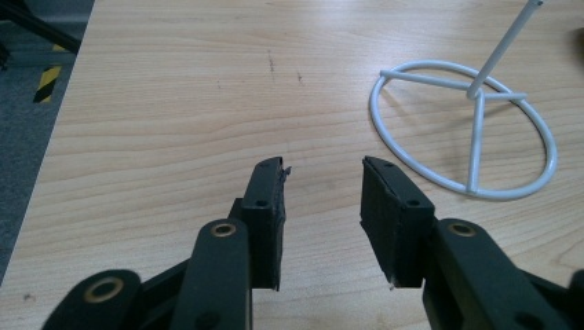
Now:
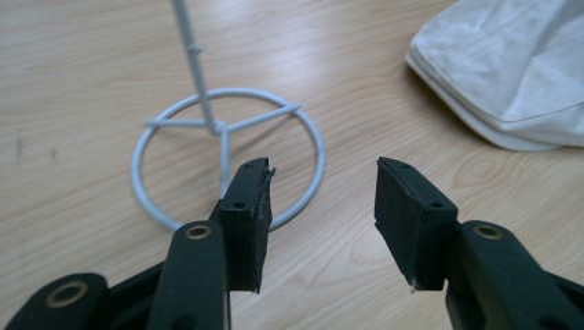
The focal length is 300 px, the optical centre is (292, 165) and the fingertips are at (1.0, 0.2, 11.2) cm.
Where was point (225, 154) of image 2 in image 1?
[481, 116]
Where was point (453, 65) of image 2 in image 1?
out of view
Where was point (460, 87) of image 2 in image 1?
out of view
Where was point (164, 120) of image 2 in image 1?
[400, 73]
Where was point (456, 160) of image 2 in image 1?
out of view
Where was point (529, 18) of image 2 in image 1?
out of view
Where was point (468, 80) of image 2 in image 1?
out of view
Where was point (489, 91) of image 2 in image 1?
out of view
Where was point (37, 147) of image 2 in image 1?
[285, 68]
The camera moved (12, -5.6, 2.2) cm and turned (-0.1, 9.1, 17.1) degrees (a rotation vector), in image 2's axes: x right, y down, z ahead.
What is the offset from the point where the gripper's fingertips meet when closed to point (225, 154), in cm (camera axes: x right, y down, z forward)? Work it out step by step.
Same point in image 1: (481, 116)
Lens distortion: small
Without the rotation = (481, 116) rotated by (0.1, -9.1, -17.1) degrees = (400, 77)
Shift in x = 400 − 225 = 175 px
Pixels from centre = 400 − 292 = 108 px
Depth = (focal length × move right − pixels from centre × move ahead) ÷ shift = (300 × 12 − 108 × 2.2) ÷ 175 = (3600 − 237.6) ÷ 175 = 3362.4 ÷ 175 = 19.2 cm
Right of the camera = (x − centre x) × depth ÷ focal length = (225 − 292) × 19.2 ÷ 300 = -4.3 cm
Down from the camera = (y − centre y) × depth ÷ focal length = (154 − 165) × 19.2 ÷ 300 = -0.7 cm
Offset = (right, down, depth) − fingertips = (-4.3, -0.7, 19.2) − (1.0, 0.2, 11.2) = (-5.3, -0.9, 8.0) cm
Is that point where the fingertips would close? no
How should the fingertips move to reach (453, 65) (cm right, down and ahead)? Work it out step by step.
Same point in image 1: out of view, so can't triangulate
Estimated depth ≈ 23.4 cm
Right of the camera ≈ 12.7 cm
Down from the camera ≈ -7.9 cm
Offset = (right, down, depth) − fingertips = (12.7, -7.9, 23.4) − (1.0, 0.2, 11.2) = (11.7, -8.1, 12.2) cm
Is that point where the fingertips would close? no
